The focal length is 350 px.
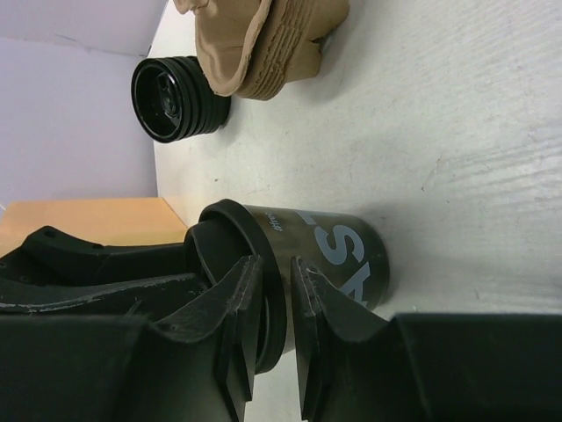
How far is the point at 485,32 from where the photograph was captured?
6.03 inches

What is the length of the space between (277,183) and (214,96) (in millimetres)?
136

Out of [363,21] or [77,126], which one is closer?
[363,21]

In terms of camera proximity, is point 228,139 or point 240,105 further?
point 228,139

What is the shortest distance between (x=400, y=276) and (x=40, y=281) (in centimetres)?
21.8

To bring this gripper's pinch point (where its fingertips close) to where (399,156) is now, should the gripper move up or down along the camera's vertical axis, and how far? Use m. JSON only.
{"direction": "up", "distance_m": 0.049}

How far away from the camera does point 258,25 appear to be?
18.8cm

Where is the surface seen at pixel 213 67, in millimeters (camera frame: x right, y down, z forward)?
(-47, -102, 246)

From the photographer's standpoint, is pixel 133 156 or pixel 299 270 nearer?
pixel 299 270

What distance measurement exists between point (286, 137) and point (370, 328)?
0.808ft

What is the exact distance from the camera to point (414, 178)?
19.0cm

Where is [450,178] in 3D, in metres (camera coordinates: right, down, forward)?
(0.085, -0.015, 0.171)

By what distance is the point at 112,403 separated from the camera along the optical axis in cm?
3.3

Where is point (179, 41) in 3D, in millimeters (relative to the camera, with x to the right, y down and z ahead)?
(-168, -283, 578)

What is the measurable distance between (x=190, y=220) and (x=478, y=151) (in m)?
0.487

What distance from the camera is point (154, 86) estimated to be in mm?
394

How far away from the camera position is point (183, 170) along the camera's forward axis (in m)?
0.599

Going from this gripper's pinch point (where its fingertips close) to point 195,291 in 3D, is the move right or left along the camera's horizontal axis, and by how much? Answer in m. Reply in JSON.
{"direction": "left", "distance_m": 0.042}

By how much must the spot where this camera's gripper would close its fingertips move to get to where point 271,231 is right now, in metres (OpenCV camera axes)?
(0.000, -0.009, 0.009)

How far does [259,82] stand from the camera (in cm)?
21.9

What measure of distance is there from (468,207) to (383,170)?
0.057m

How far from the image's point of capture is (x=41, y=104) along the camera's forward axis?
73.5 centimetres

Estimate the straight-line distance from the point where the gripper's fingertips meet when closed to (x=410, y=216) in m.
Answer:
0.090

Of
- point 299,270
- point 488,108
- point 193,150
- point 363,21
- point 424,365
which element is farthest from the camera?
point 193,150

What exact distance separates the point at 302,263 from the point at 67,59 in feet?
2.864

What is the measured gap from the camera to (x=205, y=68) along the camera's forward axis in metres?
0.252

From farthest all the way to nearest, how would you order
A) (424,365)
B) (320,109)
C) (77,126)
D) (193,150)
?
(77,126) > (193,150) > (320,109) > (424,365)
